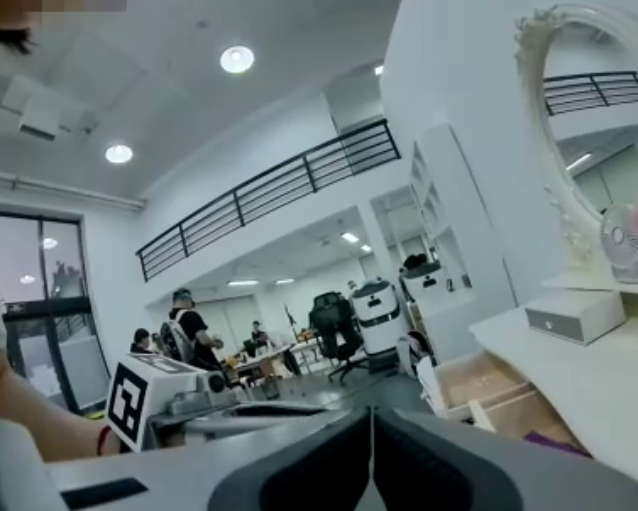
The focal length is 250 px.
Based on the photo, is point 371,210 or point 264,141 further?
point 264,141

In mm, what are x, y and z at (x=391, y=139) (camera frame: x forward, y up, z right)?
(3917, 1930, 1130)

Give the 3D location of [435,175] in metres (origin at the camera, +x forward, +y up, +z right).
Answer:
(1.486, 0.530, 0.724)

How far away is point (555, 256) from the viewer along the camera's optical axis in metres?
0.71

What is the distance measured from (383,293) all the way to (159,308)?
526.6 cm

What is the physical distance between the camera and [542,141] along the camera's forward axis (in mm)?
607

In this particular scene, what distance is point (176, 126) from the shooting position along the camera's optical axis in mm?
4732

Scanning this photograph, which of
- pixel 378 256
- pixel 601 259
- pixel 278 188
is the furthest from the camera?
pixel 278 188

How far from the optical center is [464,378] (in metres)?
0.72

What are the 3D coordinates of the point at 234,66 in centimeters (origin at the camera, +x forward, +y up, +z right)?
(365.6, 298.9, -144.0)

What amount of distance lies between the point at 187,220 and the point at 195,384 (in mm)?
5582

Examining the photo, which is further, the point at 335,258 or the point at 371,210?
the point at 335,258

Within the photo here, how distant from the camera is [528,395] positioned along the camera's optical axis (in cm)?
38.1

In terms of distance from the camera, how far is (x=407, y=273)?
3.16 m

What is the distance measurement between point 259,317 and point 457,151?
529.7 cm

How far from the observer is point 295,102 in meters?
4.63

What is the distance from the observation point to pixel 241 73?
4135 mm

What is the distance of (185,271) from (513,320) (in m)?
5.52

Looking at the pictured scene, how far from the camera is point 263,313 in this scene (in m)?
5.75

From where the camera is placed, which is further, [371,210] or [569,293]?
[371,210]

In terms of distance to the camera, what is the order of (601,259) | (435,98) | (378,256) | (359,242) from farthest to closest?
(359,242) > (378,256) > (435,98) > (601,259)

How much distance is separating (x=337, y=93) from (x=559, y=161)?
4.89 m

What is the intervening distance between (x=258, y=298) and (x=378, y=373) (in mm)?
3714
